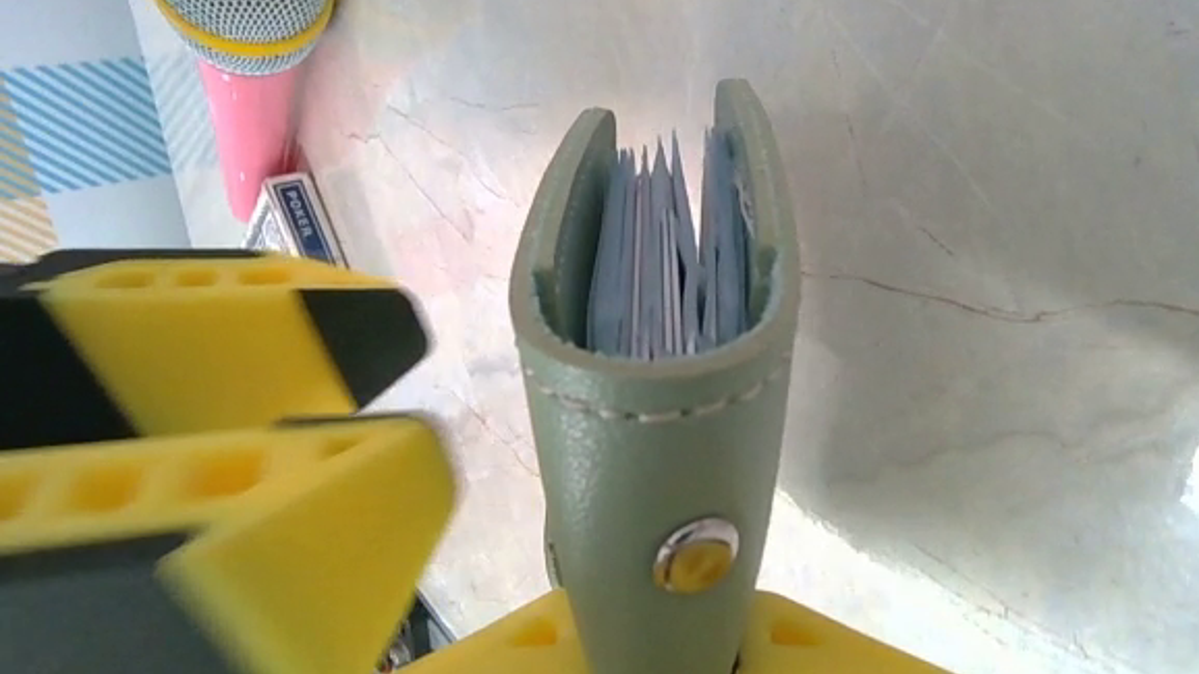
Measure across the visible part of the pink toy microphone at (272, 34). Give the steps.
Physical size ≈ 4.5 cm
Edge pixels: (197, 63), (333, 12)
Size in the image = √((333 - 197)² + (63 - 12)²) = 145 px
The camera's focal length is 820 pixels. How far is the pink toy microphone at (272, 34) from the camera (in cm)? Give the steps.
Depth = focal length · physical size / size in the image = 820 · 4.5 / 145 = 25.4 cm
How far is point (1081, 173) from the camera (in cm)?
10.6
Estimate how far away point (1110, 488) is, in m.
0.12
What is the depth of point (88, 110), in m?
0.57
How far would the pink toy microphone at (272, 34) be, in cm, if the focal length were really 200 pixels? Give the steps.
Depth = focal length · physical size / size in the image = 200 · 4.5 / 145 = 6.2 cm
